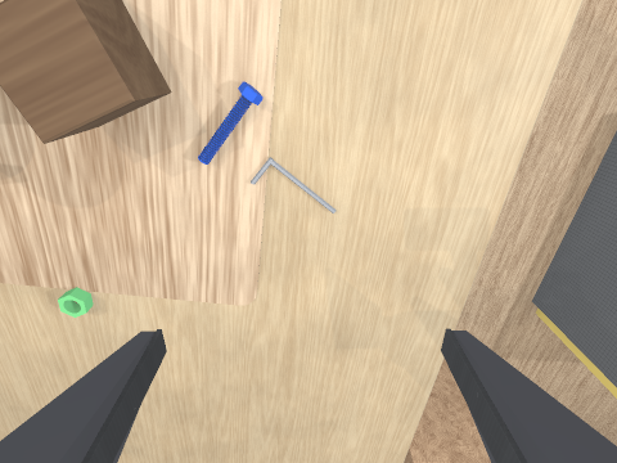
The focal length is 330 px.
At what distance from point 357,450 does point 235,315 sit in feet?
0.721

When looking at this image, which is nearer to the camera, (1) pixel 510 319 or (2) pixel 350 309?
(2) pixel 350 309

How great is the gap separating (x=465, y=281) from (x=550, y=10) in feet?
0.584

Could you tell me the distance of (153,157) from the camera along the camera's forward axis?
21.3 cm

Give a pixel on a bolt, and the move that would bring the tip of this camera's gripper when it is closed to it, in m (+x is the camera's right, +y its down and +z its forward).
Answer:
[230,121], offset (-0.044, -0.093, 0.107)

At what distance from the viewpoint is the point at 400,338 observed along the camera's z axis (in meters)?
0.290

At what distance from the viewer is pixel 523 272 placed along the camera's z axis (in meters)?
1.282

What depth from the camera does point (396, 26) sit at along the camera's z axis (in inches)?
7.30

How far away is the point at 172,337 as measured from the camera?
283mm

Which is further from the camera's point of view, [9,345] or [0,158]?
[9,345]

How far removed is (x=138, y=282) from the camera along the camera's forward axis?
0.255m

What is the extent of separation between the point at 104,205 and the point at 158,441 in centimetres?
26.7

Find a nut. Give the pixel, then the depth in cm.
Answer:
(72, 306), 25.8 cm

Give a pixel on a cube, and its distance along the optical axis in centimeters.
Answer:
(66, 62), 14.2 centimeters

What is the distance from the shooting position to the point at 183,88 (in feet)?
0.640

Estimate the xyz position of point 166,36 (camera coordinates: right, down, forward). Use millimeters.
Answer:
(-79, -108, 183)

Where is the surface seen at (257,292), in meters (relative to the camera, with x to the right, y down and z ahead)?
(-0.040, 0.049, 0.264)

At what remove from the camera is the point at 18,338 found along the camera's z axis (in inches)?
10.99

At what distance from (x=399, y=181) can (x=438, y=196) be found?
0.031m

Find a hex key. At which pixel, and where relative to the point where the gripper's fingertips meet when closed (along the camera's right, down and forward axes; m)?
(293, 179), offset (-0.008, -0.063, 0.130)
